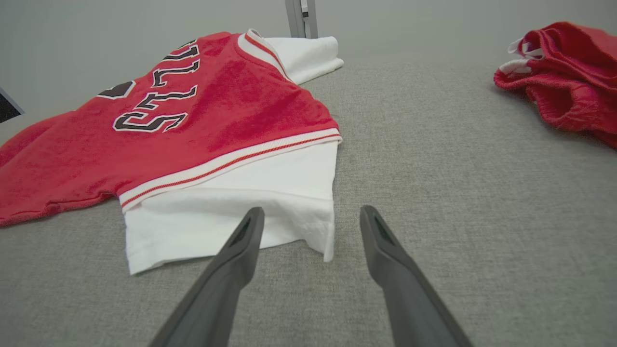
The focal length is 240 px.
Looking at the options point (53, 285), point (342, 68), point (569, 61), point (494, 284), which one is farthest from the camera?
point (342, 68)

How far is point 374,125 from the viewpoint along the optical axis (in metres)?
0.199

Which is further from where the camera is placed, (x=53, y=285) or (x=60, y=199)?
(x=60, y=199)

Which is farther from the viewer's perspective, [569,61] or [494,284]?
[569,61]

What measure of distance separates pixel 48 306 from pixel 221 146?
147mm

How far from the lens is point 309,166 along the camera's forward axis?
16.9cm

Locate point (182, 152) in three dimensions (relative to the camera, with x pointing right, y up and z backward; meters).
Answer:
(-0.104, 0.034, -0.196)

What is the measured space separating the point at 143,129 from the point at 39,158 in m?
0.090

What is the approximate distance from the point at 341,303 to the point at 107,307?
129mm

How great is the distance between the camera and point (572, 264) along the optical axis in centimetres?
11.0

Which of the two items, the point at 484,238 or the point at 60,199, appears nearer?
the point at 484,238

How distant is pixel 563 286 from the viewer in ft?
0.344

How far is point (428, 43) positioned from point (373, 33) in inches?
5.59

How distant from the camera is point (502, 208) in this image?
5.25 inches

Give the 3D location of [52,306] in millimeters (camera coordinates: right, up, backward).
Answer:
(-150, -67, -132)

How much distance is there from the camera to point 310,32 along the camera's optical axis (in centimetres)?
59.2

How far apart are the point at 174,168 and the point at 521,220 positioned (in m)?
0.229

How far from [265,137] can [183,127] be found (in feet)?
0.272

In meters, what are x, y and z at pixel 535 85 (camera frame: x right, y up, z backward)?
(0.184, 0.088, -0.184)

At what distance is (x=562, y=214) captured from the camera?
5.00 inches

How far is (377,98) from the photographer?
0.757 ft

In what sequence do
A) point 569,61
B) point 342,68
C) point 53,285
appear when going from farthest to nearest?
point 342,68, point 569,61, point 53,285

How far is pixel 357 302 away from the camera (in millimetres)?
112
